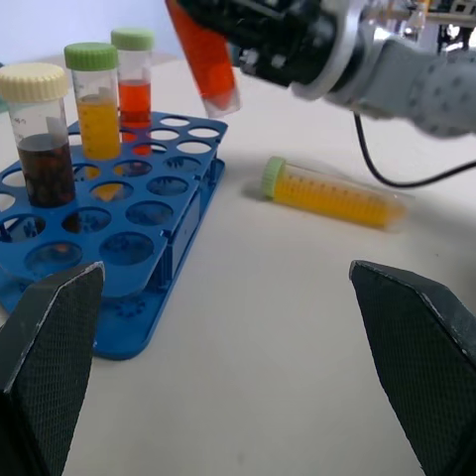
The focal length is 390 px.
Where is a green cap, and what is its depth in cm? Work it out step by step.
Position in the image: (83, 57)
Opposite edges: (64, 57), (117, 57)
Span in pixels = 117 - 64 = 53 px
True span ≈ 3.4 cm
Depth = focal length × true span / span in pixels = 390 × 3.4 / 53 = 25.0 cm
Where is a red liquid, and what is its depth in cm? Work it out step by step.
Position in the image: (134, 91)
Opposite edges: (134, 81), (134, 127)
Span in pixels = 127 - 81 = 46 px
True span ≈ 3.9 cm
Depth = focal length × true span / span in pixels = 390 × 3.9 / 46 = 33.1 cm
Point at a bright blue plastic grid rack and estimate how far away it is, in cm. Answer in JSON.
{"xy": [140, 232], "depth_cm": 21.7}
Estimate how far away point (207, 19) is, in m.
0.25
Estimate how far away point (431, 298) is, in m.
0.07
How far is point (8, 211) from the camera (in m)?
0.23
